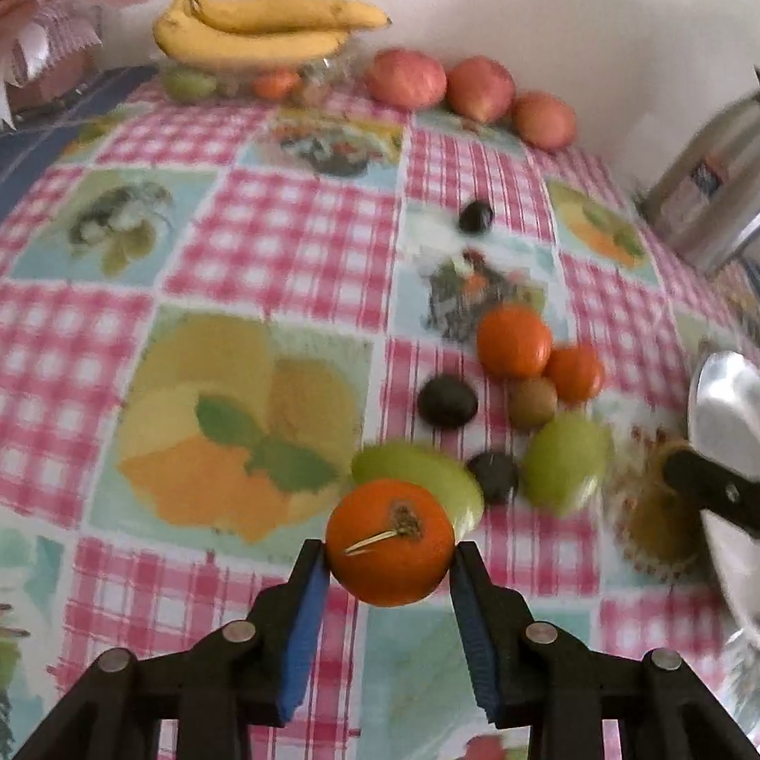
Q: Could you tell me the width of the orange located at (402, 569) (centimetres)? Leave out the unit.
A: 3.4
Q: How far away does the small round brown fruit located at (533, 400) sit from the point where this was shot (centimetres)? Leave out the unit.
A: 19.7
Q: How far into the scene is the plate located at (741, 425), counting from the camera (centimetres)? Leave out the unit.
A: 27.3
